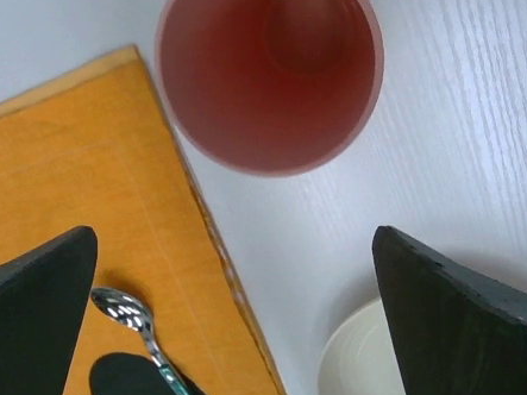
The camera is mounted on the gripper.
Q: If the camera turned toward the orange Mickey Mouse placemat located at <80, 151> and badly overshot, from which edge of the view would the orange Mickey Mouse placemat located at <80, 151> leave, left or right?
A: Right.
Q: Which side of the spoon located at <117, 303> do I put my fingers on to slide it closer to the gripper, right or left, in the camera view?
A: Left.
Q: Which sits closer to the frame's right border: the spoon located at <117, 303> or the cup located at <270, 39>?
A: The cup.
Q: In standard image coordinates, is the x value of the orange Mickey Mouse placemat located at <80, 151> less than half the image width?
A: Yes.
